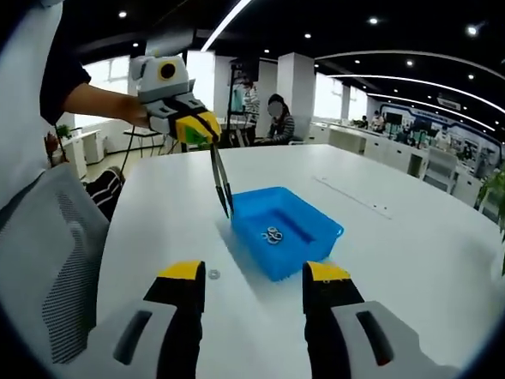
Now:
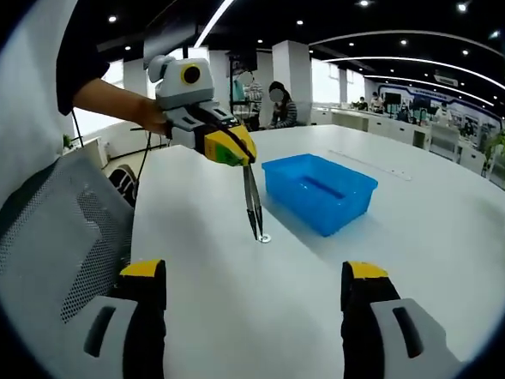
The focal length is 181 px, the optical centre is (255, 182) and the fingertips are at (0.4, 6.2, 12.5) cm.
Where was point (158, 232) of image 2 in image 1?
[127, 249]
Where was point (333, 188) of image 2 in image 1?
[300, 226]
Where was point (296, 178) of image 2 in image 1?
[264, 212]
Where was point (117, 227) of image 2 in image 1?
[91, 239]
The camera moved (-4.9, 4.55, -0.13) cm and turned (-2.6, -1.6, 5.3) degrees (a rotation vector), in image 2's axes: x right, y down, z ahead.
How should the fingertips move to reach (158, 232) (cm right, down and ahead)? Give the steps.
In image 1: (127, 249)
Lens distortion: too large to triangulate
Depth ≈ 22.9 cm
Right of the camera ≈ -14.2 cm
Down from the camera ≈ 7.4 cm
Offset = (right, down, depth) − fingertips = (-14.2, 7.4, 22.9) − (0.4, 6.2, 12.5) = (-14.6, 1.2, 10.4) cm
Is that point where the fingertips would close? no
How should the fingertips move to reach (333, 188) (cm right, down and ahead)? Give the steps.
In image 1: (300, 226)
Lens distortion: too large to triangulate
Depth ≈ 31.7 cm
Right of the camera ≈ 14.4 cm
Down from the camera ≈ 1.1 cm
Offset = (right, down, depth) − fingertips = (14.4, 1.1, 31.7) − (0.4, 6.2, 12.5) = (14.0, -5.1, 19.2) cm
Is that point where the fingertips would close? no
